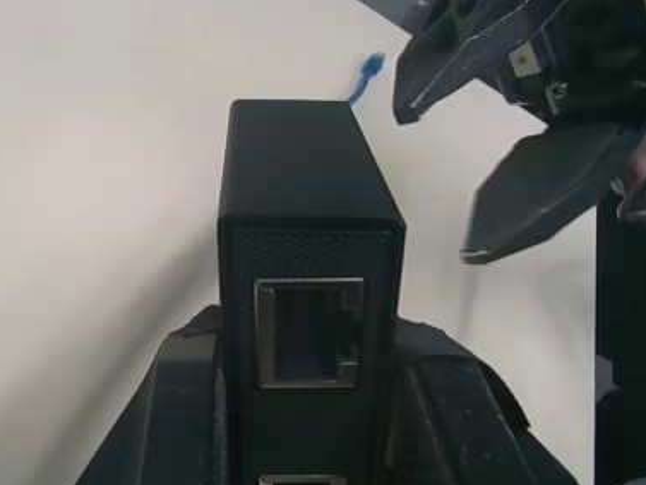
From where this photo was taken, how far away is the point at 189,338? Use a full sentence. By my estimate, the point at 189,338 is 8.3 centimetres from the camera.
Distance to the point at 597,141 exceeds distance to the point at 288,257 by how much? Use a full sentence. The distance from the camera to the point at 597,141 exceeds that to the point at 288,257 by 10.9 centimetres.
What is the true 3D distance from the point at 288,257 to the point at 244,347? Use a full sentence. The 3D distance between the point at 288,257 and the point at 244,347 comes to 1.2 centimetres.
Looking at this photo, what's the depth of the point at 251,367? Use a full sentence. The estimated depth of the point at 251,367 from the camera is 7.7 centimetres.
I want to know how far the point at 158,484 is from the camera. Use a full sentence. The image puts the point at 158,484 at a depth of 6.0 centimetres.
